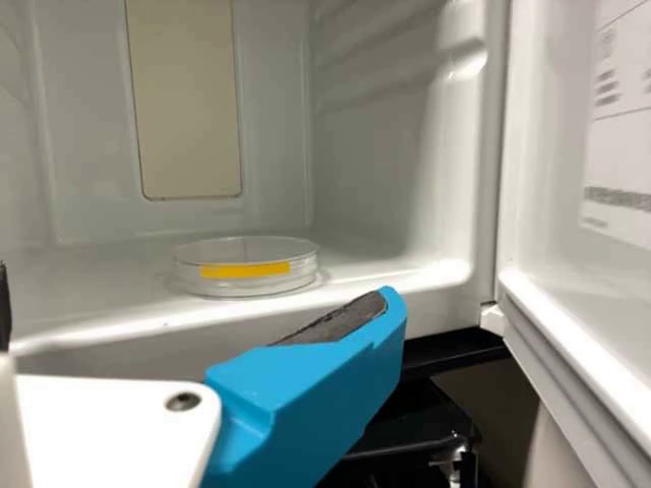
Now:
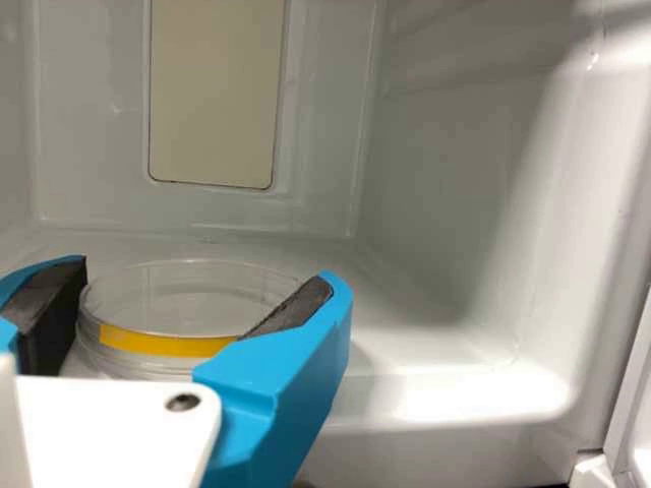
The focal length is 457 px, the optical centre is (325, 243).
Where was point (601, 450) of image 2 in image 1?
[494, 301]
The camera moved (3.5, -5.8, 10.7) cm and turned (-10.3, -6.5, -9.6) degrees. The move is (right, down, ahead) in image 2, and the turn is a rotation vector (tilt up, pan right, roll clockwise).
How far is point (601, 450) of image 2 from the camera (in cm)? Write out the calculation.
In image 1: (494, 301)
Lens distortion: small
Without the rotation = (494, 301) rotated by (10.3, 6.5, 9.6) degrees = (547, 252)
Parallax in y = 252 - 450 = -198 px
Pixels from centre = 252 - 243 = 9 px
Depth = (focal length * move down - pixels from centre * move ahead) / parallax = (457 * (-5.8) - 9 * 10.7) / (-198) = (-2650.6 - 96.3) / (-198) = -2746.9 / (-198) = 13.9 cm
